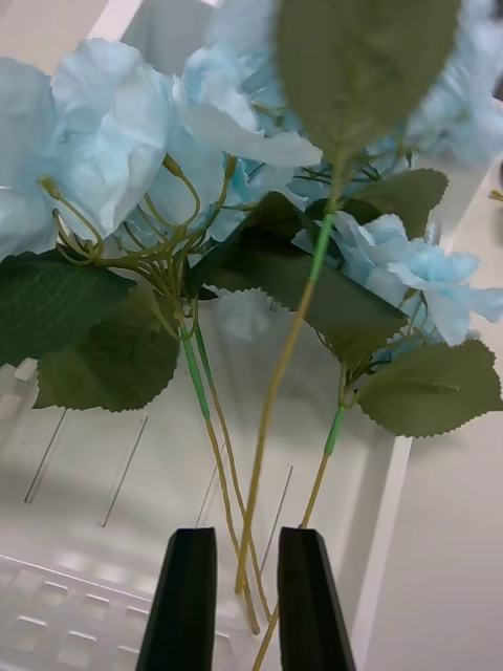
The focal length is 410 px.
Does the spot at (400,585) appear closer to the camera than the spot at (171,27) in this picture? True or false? false
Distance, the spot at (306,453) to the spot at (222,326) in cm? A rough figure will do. 11
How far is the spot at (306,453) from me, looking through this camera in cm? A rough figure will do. 30
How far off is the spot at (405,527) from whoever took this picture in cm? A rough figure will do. 31
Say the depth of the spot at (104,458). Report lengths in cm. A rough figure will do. 27
